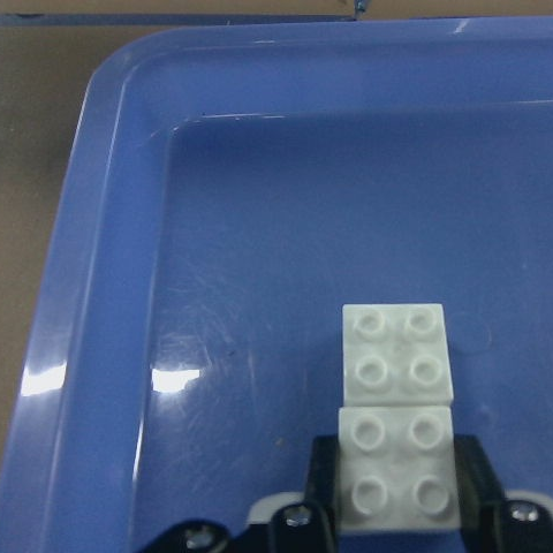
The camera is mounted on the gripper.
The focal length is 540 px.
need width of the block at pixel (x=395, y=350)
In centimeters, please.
around 3 cm
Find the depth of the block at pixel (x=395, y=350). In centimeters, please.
around 16 cm
